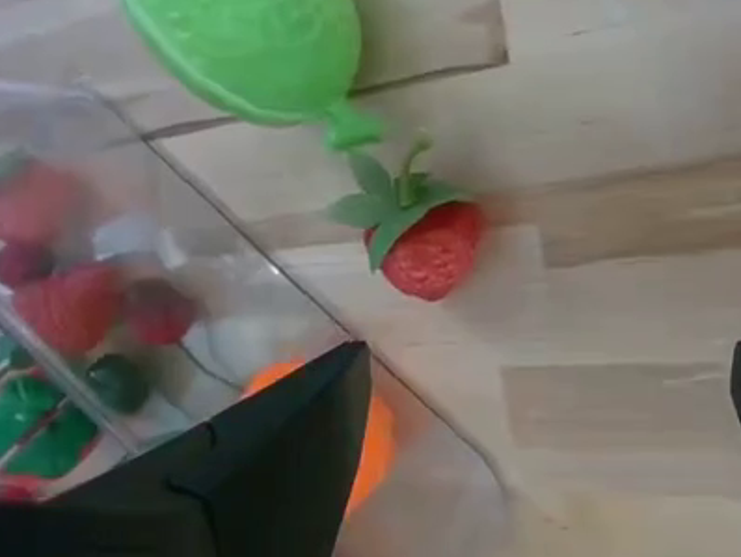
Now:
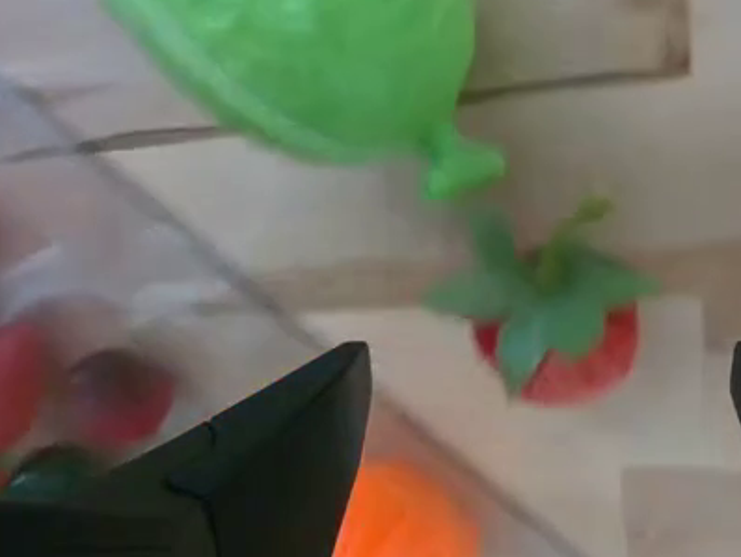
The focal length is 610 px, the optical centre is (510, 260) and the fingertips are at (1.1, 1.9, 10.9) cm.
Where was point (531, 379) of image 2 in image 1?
[385, 262]
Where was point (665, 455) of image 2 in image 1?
[530, 352]
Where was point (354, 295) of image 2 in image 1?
[311, 235]
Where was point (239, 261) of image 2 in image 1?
[237, 214]
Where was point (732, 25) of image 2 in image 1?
[531, 29]
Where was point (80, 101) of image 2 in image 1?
[140, 104]
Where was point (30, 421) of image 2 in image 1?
[102, 334]
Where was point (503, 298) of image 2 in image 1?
[377, 213]
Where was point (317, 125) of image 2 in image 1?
[251, 97]
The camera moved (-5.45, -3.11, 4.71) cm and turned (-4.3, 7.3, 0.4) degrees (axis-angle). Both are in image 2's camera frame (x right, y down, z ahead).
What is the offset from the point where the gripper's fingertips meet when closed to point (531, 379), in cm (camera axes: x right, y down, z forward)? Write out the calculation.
Match in image 1: (385, 262)
Lens distortion: small
With the camera's turn undone = (385, 262) rotated by (4.3, -7.3, -0.4) degrees = (301, 217)
Parallax in x = 301 - 531 = -230 px
Pixels from centre = 301 - 510 = -209 px
Depth = (focal length * move right - pixels from centre * move ahead) / parallax = (610 * (-5.45) - (-209) * 4.71) / (-230) = (-3324.5 - (-984.39)) / (-230) = -2340.11 / (-230) = 10.2 cm
Right of the camera = (x - centre x) * depth / focal length = (531 - 510) * 10.2 / 610 = 0.4 cm
Down from the camera = (y - centre y) * depth / focal length = (379 - 260) * 10.2 / 610 = 2.0 cm
From the fingertips = (right, down, depth) - fingertips = (0.4, 2.0, 10.2) - (1.1, 1.9, 10.9) = (-0.7, 0.1, -0.7) cm
Between the fingers? yes
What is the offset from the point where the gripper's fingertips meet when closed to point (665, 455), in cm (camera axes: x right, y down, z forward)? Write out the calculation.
Match in image 1: (530, 352)
Lens distortion: small
With the camera's turn undone = (530, 352) rotated by (4.3, -7.3, -0.4) degrees = (453, 306)
Parallax in x = 453 - 665 = -212 px
Pixels from centre = 453 - 510 = -57 px
Depth = (focal length * move right - pixels from centre * move ahead) / parallax = (610 * (-5.45) - (-57) * 4.71) / (-212) = (-3324.5 - (-268.47)) / (-212) = -3056.03 / (-212) = 14.4 cm
Right of the camera = (x - centre x) * depth / focal length = (665 - 510) * 14.4 / 610 = 3.7 cm
Down from the camera = (y - centre y) * depth / focal length = (455 - 260) * 14.4 / 610 = 4.6 cm
From the fingertips = (right, down, depth) - fingertips = (3.7, 4.6, 14.4) - (1.1, 1.9, 10.9) = (2.6, 2.7, 3.5) cm
Between the fingers? no
